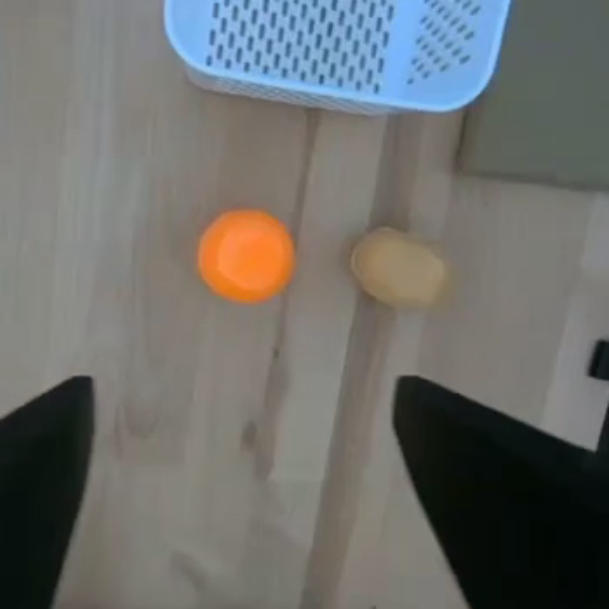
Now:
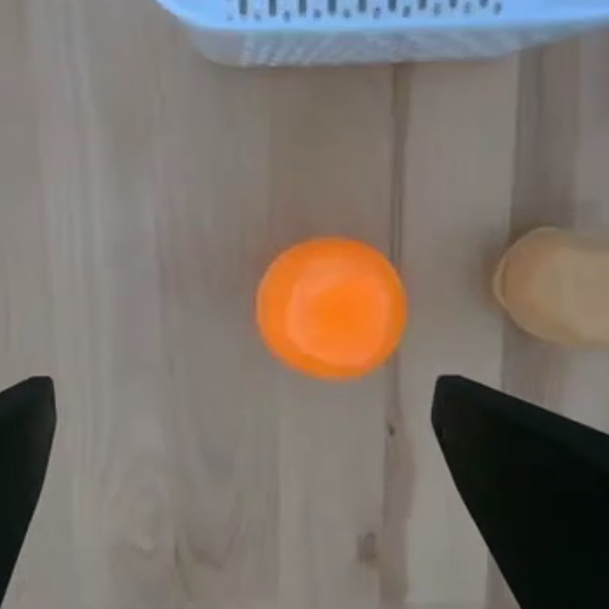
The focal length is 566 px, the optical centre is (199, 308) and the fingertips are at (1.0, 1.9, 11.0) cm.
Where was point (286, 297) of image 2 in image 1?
[220, 240]
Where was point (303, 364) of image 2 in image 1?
[224, 290]
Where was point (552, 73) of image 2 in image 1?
[404, 133]
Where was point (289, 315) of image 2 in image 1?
[221, 252]
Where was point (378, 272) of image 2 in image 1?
[280, 234]
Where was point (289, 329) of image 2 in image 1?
[219, 262]
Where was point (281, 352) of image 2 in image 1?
[210, 280]
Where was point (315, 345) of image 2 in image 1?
[235, 273]
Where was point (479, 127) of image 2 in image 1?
[356, 158]
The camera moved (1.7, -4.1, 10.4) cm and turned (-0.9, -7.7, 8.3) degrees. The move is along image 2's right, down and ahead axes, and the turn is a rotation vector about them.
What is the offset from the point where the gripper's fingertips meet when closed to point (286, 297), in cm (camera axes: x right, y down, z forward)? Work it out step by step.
Match in image 1: (220, 240)
Lens distortion: small
Corrected for the turn = (220, 240) rotated by (0.9, 7.7, -8.3) degrees = (286, 222)
Shift in y = 222 - 297 = -75 px
Pixels from centre = 222 - 308 = -86 px
Depth = (focal length * move down - pixels from centre * move ahead) / shift = (566 * (-4.1) - (-86) * 10.4) / (-75) = (-2320.6 - (-894.4)) / (-75) = -1426.2 / (-75) = 19.0 cm
Right of the camera = (x - centre x) * depth / focal length = (286 - 199) * 19.0 / 566 = 2.9 cm
Down from the camera = (y - centre y) * depth / focal length = (297 - 308) * 19.0 / 566 = -0.4 cm
From the fingertips = (right, down, depth) - fingertips = (2.9, -0.4, 19.0) - (1.0, 1.9, 11.0) = (1.9, -2.3, 8.0) cm
Between the fingers? no
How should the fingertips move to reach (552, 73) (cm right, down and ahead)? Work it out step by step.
Match in image 1: (404, 133)
Lens distortion: small
Corrected for the turn = (404, 133) rotated by (0.9, 7.7, -8.3) degrees = (465, 77)
Shift in x = 465 - 552 = -87 px
Pixels from centre = 465 - 199 = 266 px
Depth = (focal length * move right - pixels from centre * move ahead) / shift = (566 * 1.7 - 266 * 10.4) / (-87) = (962.2 - 2766.4) / (-87) = -1804.2 / (-87) = 20.7 cm
Right of the camera ~ 13.1 cm
Down from the camera ~ -8.7 cm
From the fingertips = (right, down, depth) - fingertips = (13.1, -8.7, 20.7) - (1.0, 1.9, 11.0) = (12.1, -10.6, 9.7) cm
Between the fingers? no
